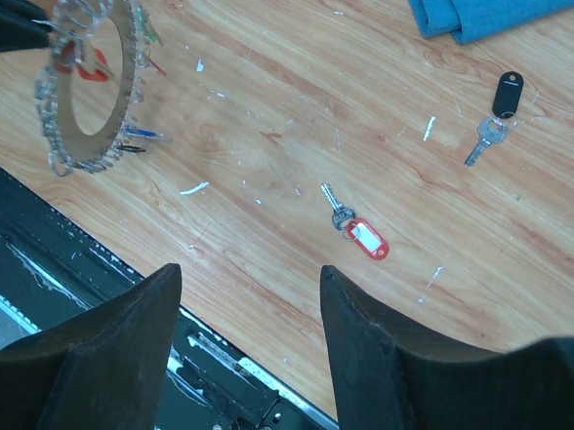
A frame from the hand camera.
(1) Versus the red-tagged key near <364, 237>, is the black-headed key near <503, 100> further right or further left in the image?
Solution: Right.
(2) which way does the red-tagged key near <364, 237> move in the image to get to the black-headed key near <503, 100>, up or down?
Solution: Up.
